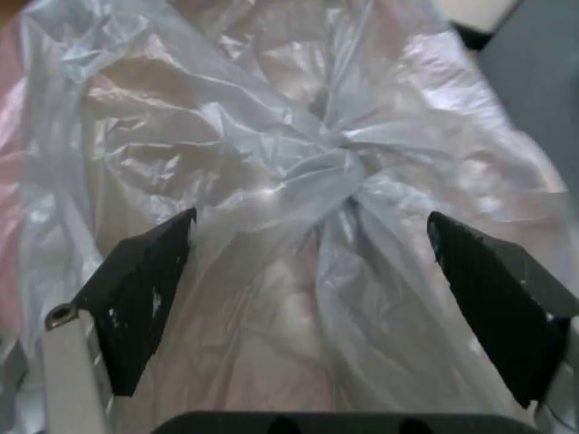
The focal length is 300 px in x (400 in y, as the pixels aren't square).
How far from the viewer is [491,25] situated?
32.63 inches

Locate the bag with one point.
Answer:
[338,174]
